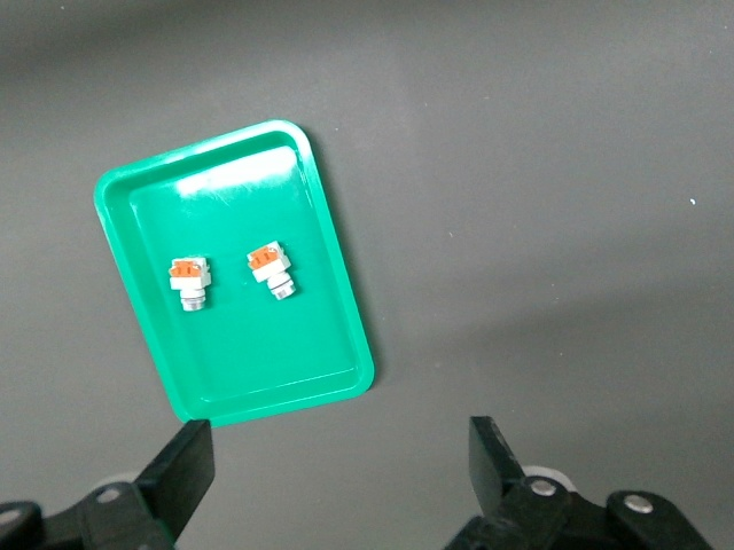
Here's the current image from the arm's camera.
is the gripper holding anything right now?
no, its fingers are open and there's nothing between them.
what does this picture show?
a top-down view of a grey surface with a green tray holding two small white and orange plastic parts, and black gripper fingers at the bottom edge.
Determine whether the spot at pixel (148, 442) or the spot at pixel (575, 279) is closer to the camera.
spot at pixel (575, 279)
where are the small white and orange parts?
in the green tray
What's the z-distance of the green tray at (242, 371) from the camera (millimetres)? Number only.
572
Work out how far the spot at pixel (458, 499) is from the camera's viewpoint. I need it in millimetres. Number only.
585
